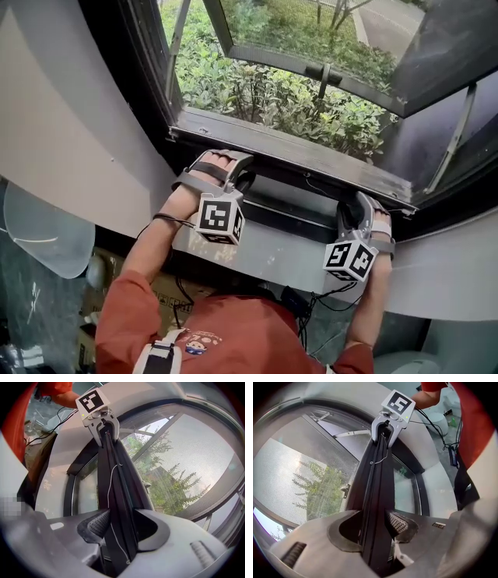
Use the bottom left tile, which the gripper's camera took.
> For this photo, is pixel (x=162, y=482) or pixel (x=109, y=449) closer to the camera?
Pixel (x=109, y=449).
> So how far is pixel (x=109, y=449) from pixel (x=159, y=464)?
About 426 millimetres.
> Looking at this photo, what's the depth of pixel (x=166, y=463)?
About 373 millimetres.
